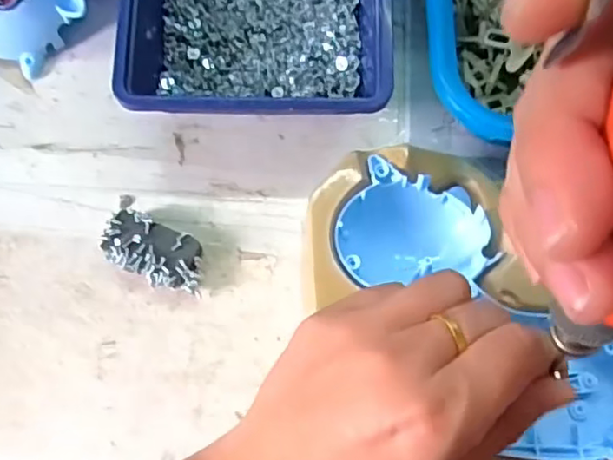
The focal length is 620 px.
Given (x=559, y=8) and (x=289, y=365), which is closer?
(x=559, y=8)

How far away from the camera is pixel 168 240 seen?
1.085ft

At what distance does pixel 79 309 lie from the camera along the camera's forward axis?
0.333 metres

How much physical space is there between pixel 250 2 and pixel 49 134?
0.470 ft

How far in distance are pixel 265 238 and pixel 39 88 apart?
0.172 meters

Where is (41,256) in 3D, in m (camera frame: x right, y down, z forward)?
(-0.148, 0.015, 0.345)

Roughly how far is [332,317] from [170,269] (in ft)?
0.426

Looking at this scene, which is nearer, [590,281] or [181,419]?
[590,281]

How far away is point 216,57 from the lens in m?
0.361

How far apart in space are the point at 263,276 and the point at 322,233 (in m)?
0.061

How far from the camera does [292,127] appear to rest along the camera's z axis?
0.369 meters

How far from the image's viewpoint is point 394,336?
0.667 ft

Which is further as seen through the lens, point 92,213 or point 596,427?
point 92,213

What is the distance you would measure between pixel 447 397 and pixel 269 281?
16.2 cm

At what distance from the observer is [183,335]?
12.87 inches

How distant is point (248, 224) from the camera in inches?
13.72

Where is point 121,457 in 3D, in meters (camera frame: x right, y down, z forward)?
(-0.091, 0.112, 0.306)

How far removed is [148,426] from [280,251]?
113 millimetres

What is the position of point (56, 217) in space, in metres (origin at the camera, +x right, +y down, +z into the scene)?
(-0.142, -0.007, 0.352)

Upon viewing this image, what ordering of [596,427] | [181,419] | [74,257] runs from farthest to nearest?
[74,257]
[181,419]
[596,427]

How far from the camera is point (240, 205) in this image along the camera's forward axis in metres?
0.353

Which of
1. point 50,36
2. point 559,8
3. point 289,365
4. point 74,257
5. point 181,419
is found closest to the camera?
point 559,8

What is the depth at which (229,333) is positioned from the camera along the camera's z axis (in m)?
0.327
